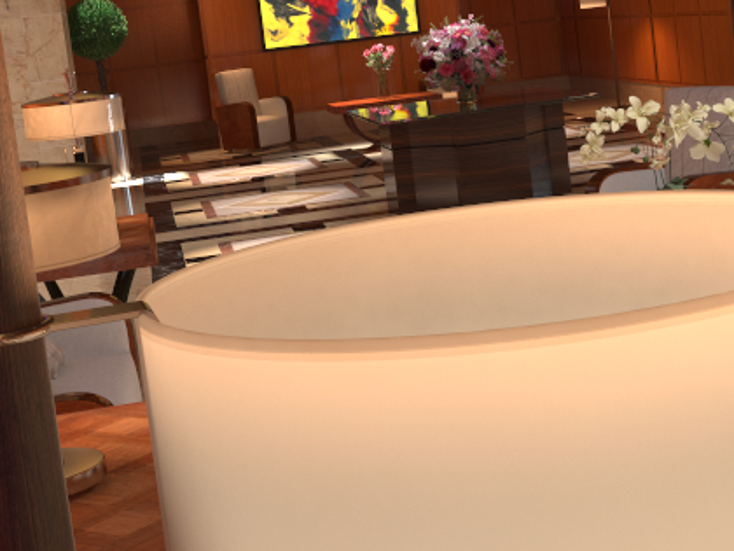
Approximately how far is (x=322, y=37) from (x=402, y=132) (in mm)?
8195

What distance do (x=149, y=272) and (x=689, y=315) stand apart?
32.2 ft

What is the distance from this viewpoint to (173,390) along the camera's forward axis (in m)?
0.56

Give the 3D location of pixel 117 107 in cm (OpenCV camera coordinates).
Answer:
(-116, -78, 727)

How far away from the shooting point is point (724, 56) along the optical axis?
625 inches

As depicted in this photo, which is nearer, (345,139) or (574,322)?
(574,322)

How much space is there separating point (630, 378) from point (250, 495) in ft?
0.45

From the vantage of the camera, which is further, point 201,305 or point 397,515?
point 201,305

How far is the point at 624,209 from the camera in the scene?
2.50ft

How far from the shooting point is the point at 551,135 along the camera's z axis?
1139 centimetres

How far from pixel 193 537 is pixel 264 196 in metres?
13.1

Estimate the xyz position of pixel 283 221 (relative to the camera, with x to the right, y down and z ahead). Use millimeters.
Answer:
(-626, -416, 11843)

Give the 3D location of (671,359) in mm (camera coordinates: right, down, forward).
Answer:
(97, 27, 492)

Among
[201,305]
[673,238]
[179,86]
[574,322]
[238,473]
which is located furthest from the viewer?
[179,86]

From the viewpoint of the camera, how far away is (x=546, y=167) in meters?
11.4

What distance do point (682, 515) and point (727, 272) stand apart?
0.83 feet

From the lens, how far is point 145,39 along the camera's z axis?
21.1 meters

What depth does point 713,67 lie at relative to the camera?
1622 centimetres

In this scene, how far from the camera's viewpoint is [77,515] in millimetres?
3174

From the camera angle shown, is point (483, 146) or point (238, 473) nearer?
point (238, 473)

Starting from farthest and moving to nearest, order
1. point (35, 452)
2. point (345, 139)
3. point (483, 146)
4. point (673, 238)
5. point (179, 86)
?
point (179, 86), point (345, 139), point (483, 146), point (673, 238), point (35, 452)

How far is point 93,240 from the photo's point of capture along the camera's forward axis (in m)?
3.17

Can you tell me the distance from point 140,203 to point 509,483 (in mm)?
13928
